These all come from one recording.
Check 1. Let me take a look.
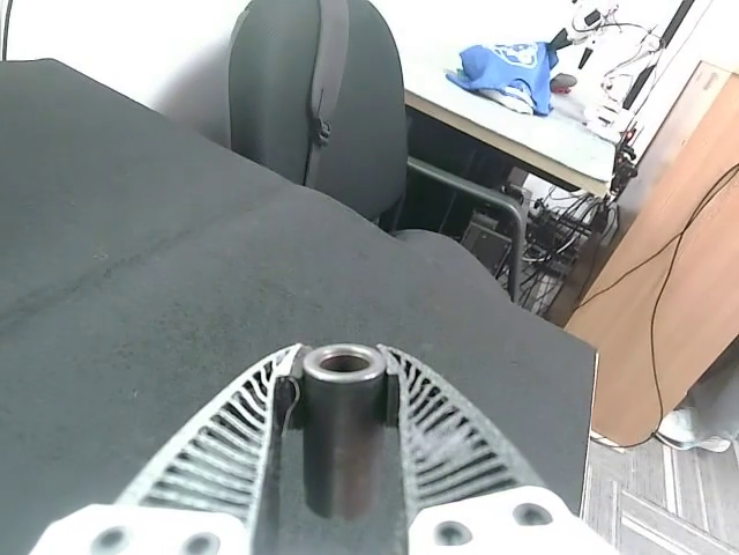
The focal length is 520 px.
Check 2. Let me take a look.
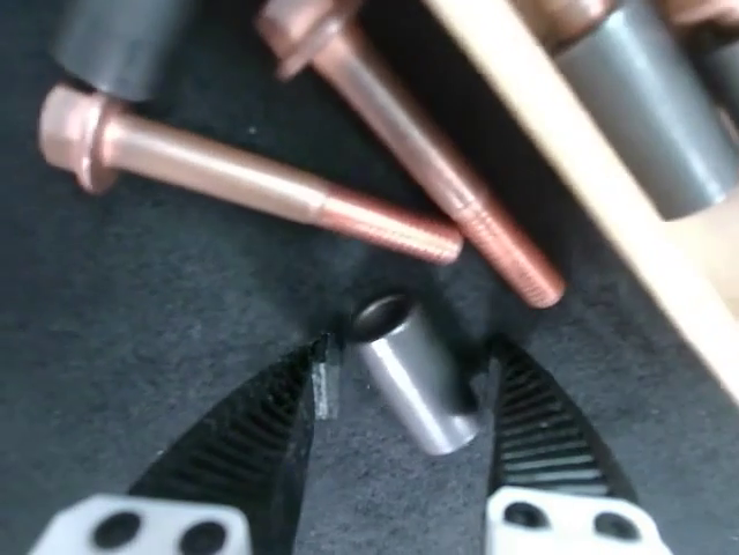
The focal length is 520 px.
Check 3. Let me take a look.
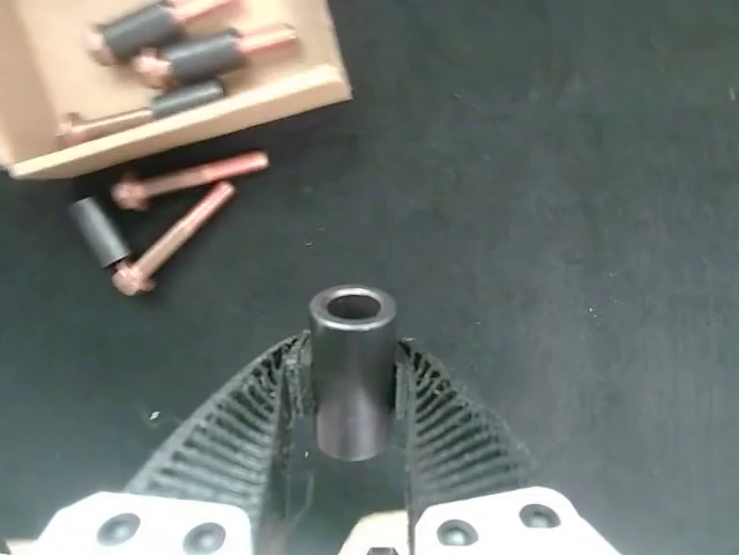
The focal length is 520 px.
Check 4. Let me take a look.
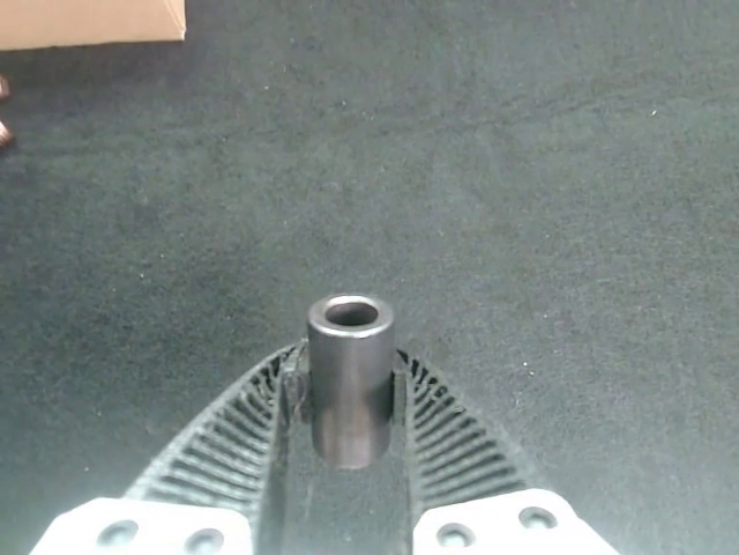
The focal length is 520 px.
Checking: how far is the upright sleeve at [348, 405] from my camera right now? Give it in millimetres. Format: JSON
{"estimate_mm": 118}
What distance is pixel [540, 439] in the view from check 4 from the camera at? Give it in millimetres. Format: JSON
{"estimate_mm": 193}
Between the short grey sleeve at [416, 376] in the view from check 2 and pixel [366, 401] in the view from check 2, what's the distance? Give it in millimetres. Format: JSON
{"estimate_mm": 25}
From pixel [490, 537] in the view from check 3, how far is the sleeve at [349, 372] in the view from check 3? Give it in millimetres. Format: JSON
{"estimate_mm": 49}
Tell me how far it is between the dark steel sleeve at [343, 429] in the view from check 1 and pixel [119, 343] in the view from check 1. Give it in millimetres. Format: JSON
{"estimate_mm": 231}
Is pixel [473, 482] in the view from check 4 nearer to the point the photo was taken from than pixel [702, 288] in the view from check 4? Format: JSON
{"estimate": true}
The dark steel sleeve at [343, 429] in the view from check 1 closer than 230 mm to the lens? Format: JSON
{"estimate": true}
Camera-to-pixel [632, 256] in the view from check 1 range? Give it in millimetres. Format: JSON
{"estimate_mm": 1239}
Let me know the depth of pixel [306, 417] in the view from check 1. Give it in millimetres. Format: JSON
{"estimate_mm": 124}
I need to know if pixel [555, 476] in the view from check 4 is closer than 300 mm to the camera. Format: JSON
{"estimate": true}
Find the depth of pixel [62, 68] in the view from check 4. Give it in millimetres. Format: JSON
{"estimate_mm": 214}
